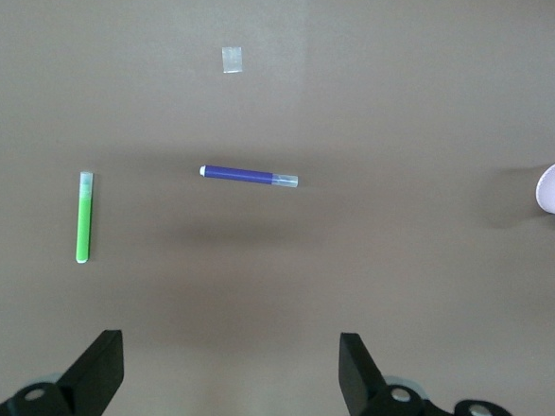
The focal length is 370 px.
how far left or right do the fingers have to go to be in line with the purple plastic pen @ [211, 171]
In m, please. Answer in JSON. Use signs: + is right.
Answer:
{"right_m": -0.050}
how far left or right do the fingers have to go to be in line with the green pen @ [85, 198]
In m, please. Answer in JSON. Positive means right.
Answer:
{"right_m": -0.223}
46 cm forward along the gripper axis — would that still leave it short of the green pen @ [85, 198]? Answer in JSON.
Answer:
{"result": false}
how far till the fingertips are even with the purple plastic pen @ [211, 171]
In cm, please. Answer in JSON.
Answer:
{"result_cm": 34.1}
